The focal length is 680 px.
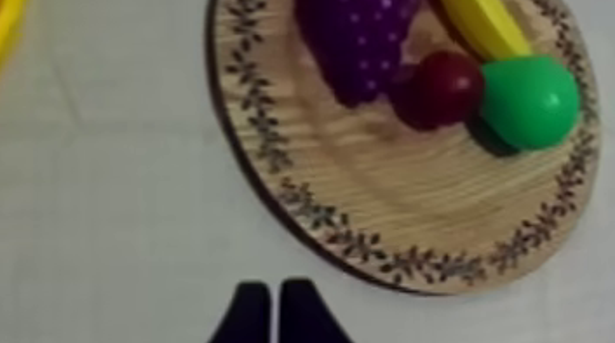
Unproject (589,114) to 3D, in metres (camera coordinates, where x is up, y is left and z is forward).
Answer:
(0.045, -0.229, 0.512)

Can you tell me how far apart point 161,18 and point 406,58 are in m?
0.175

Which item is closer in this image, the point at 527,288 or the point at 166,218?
the point at 166,218

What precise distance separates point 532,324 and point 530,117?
14.5cm

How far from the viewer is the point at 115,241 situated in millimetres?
376

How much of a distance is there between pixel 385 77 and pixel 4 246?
0.853 ft

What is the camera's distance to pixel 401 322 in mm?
420

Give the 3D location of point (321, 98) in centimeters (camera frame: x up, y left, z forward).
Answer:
(4.8, -0.9, 44.3)

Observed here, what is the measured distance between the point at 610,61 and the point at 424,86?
231 mm

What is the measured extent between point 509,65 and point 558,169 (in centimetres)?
9.6

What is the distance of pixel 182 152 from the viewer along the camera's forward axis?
40.4 cm

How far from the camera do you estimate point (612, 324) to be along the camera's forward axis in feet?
1.564

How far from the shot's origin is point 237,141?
0.412m

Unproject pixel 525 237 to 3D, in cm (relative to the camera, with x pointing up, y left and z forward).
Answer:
(-4.8, -15.6, 46.3)

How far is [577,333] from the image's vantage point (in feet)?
1.519

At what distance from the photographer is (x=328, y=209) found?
419mm

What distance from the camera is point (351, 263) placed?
413 mm

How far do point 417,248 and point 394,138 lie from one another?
76 mm

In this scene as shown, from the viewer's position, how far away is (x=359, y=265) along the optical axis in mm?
414

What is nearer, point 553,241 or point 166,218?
point 166,218
